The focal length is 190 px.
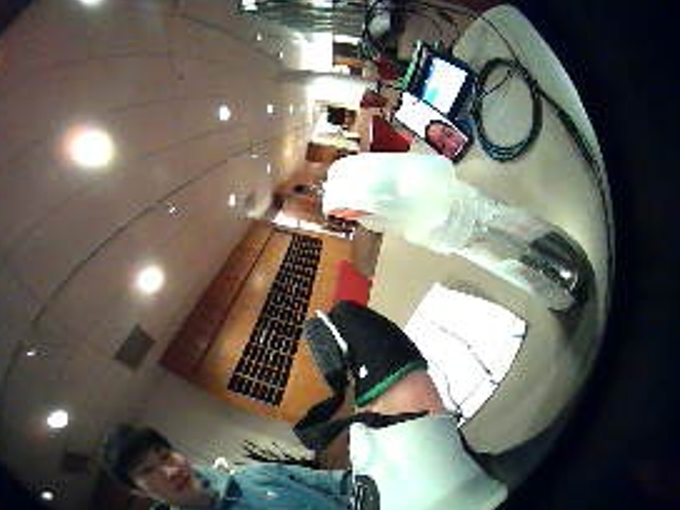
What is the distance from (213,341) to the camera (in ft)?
8.742

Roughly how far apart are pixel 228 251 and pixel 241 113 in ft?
9.640

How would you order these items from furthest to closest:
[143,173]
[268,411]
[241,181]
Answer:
[241,181]
[268,411]
[143,173]

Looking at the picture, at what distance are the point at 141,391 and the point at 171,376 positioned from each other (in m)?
0.653

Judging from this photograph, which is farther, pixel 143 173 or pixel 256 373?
pixel 256 373

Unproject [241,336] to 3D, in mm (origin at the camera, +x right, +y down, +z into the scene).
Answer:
(-1625, 1454, 2898)

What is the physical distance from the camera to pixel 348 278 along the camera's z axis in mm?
1654

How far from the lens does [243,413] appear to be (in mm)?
2150

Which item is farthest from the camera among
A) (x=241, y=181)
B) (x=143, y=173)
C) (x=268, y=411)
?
(x=241, y=181)

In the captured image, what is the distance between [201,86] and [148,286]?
3.006m

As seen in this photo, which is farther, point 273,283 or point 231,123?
point 273,283

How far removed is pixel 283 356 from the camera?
9.582 ft

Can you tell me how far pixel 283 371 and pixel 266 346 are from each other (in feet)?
1.722

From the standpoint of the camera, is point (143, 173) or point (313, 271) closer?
point (143, 173)

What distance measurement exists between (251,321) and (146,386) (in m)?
2.305

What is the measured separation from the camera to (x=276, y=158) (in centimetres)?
493.0

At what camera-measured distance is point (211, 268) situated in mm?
3258

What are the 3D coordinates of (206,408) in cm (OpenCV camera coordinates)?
(-183.2, 246.3, 197.7)

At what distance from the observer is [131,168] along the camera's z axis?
1103mm

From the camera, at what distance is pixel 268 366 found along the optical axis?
8.955 feet

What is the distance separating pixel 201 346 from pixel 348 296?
2.810 m

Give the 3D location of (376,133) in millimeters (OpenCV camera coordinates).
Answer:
(305, -858, 1273)

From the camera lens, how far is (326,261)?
4553 millimetres
